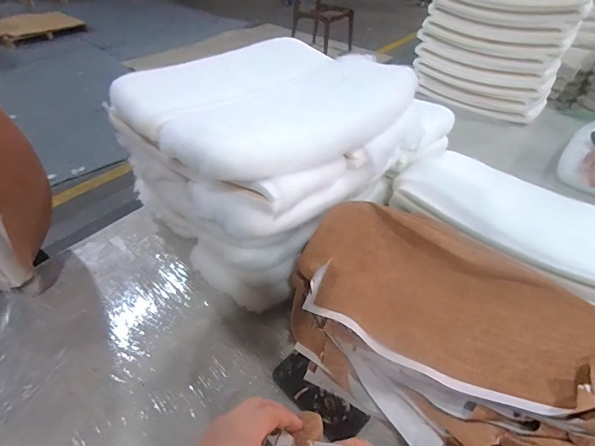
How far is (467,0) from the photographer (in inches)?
50.09

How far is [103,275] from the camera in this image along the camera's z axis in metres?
0.818

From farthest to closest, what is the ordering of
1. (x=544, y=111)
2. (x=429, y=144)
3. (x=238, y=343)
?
(x=544, y=111) → (x=429, y=144) → (x=238, y=343)

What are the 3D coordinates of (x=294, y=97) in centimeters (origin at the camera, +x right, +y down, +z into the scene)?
(-0.7, -23.8, 69.8)

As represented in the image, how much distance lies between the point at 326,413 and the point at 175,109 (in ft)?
1.899

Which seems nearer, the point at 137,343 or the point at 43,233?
the point at 137,343

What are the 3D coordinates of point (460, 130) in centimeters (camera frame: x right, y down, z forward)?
(59.5, -34.2, 140.4)

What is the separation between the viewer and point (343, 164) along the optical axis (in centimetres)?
66.4

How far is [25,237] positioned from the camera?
0.724 m

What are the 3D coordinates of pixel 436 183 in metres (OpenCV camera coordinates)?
(0.299, -0.086, 0.825)

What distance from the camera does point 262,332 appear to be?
71.0cm

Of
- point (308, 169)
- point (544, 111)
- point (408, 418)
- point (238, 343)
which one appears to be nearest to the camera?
point (408, 418)

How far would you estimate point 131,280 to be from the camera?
0.815 metres

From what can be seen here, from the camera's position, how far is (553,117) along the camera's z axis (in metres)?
1.400

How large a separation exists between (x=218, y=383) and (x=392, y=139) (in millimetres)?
548

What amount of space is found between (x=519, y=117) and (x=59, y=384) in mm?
1549

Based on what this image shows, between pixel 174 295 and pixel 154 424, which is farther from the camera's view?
pixel 174 295

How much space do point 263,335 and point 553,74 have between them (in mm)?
1246

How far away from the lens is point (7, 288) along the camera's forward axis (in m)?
0.737

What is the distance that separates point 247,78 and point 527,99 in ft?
3.405

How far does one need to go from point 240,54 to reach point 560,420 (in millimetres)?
859

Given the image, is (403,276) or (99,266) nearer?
(403,276)

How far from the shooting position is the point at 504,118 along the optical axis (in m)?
1.383
